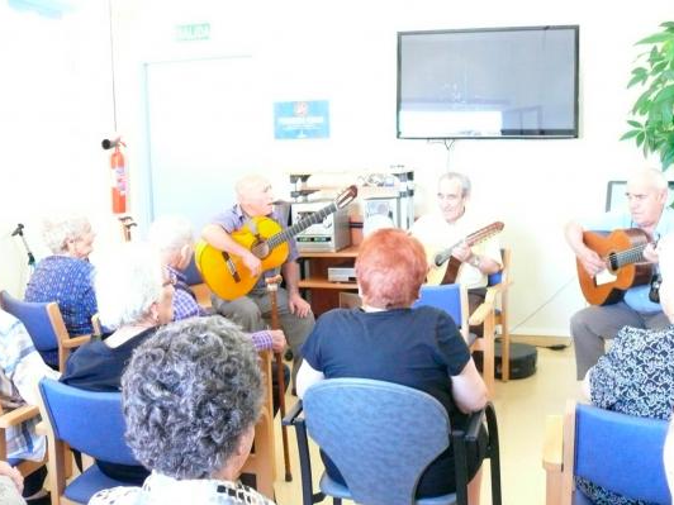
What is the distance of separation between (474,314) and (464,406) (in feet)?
4.64

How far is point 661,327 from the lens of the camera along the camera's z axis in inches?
131

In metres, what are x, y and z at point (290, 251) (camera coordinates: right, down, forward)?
(-0.25, -0.01, 4.04)

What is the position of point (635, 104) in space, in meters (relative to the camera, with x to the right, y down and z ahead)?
(1.64, -0.81, 4.10)

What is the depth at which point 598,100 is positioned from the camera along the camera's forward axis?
4641mm

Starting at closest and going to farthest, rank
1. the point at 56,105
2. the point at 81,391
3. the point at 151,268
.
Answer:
1. the point at 81,391
2. the point at 151,268
3. the point at 56,105

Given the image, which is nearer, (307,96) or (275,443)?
(275,443)

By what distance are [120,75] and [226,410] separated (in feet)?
15.3

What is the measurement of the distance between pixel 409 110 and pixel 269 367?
8.80 feet

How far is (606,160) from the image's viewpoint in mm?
4669

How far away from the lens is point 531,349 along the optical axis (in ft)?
14.2

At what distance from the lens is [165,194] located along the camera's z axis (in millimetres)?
5571

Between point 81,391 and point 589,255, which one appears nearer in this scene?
point 81,391

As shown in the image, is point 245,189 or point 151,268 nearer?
point 151,268

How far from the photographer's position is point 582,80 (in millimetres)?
4640

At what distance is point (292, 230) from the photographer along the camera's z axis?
13.0ft

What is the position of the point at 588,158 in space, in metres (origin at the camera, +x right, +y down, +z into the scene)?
(1.58, -0.59, 4.70)

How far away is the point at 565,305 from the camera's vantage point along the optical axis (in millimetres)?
4897

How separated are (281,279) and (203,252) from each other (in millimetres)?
431

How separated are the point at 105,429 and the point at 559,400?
2669mm

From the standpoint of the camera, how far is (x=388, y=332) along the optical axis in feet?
6.62

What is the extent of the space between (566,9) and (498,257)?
176 cm

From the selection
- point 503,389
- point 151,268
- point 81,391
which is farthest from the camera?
point 503,389
